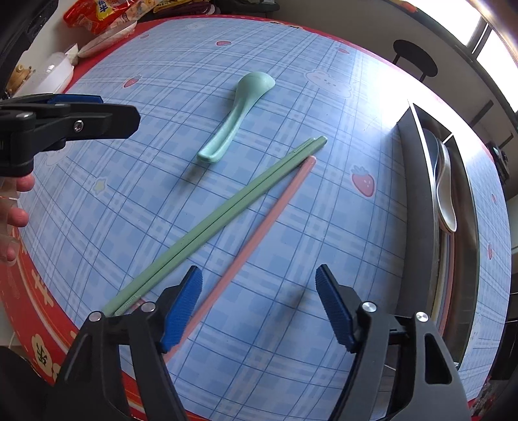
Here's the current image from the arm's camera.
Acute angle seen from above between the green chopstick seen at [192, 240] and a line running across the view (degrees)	42
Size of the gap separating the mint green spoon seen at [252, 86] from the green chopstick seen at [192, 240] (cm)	2.5
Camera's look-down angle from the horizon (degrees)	69
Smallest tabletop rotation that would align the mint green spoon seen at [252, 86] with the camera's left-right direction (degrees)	66
